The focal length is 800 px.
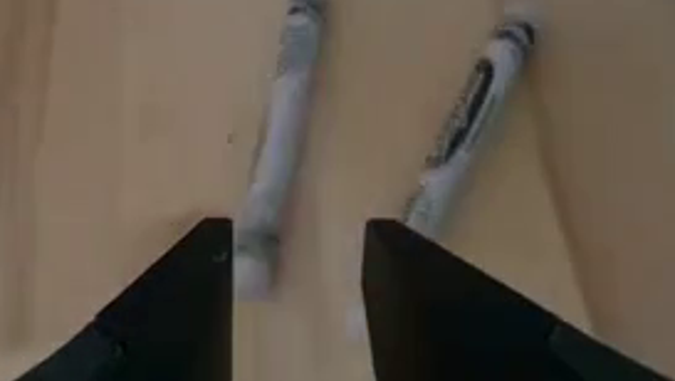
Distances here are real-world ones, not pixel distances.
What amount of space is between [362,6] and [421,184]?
0.053 m

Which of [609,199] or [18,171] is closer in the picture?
[609,199]

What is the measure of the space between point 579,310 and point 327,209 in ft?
0.173

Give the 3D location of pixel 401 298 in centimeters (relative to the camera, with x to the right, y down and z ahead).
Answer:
(0.7, 1.2, 9.2)

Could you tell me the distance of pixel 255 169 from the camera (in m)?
0.180

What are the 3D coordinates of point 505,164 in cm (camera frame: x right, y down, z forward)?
(3.4, -0.6, 17.2)

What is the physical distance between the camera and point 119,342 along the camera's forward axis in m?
0.069

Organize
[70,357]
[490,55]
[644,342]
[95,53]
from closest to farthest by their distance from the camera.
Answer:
[70,357], [644,342], [490,55], [95,53]

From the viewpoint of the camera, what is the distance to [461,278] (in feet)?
0.294

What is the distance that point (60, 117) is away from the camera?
194 millimetres

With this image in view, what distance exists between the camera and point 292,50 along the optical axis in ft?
0.626

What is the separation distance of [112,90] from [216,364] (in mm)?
131

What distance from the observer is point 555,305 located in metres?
0.159

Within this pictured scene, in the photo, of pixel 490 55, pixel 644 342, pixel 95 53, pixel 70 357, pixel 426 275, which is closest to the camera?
pixel 70 357

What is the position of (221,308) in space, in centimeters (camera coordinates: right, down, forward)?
(-1.2, 1.2, 8.2)

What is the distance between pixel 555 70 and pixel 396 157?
4.0 centimetres

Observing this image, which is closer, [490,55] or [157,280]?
[157,280]

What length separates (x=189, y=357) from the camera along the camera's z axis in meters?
0.067

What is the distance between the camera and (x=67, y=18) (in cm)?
20.9

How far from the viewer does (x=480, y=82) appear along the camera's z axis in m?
0.174

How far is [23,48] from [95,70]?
25 mm

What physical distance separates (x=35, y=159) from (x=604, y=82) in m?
0.132

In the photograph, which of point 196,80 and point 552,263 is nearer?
point 552,263
